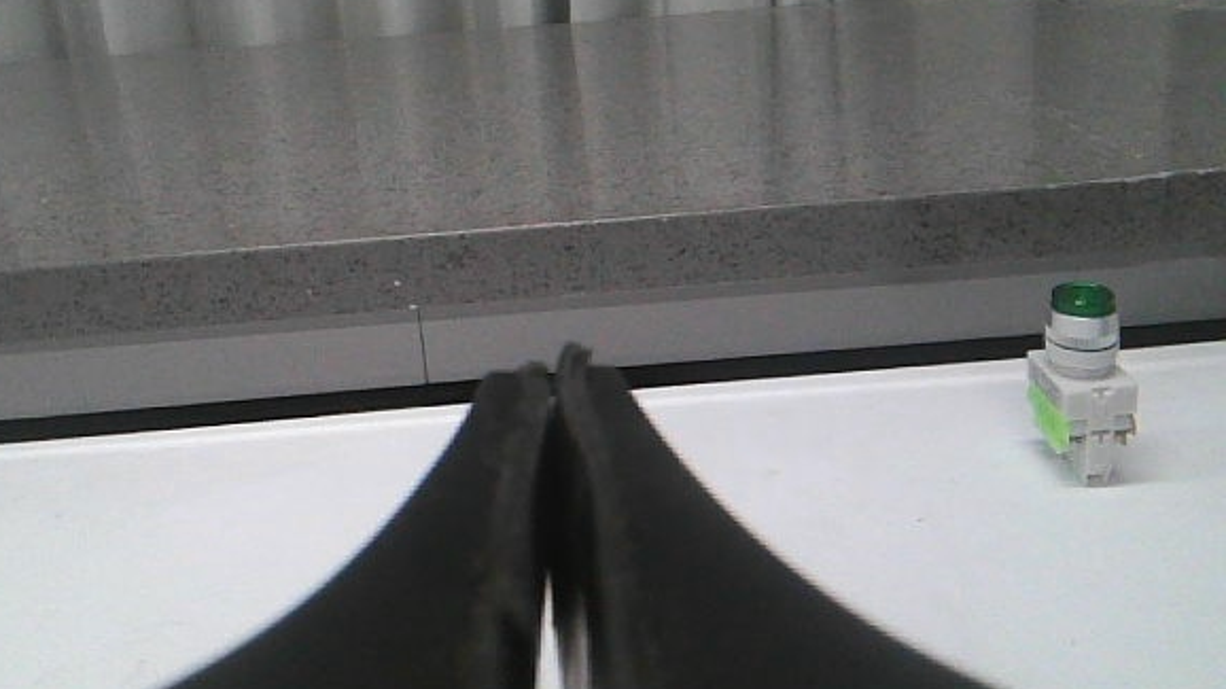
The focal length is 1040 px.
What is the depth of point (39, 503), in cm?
48.8
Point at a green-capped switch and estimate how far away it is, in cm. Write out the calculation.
Pixel: (1082, 410)
Endpoints: (1065, 282), (1098, 481)
Size in pixels = sqrt((1098 - 1065)^2 + (481 - 282)^2) = 202 px
Real size ≈ 8.4 cm
Depth = focal length * real size / size in pixels = 1040 * 8.4 / 202 = 43.2 cm
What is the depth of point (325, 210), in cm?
56.6
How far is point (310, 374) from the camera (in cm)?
54.9
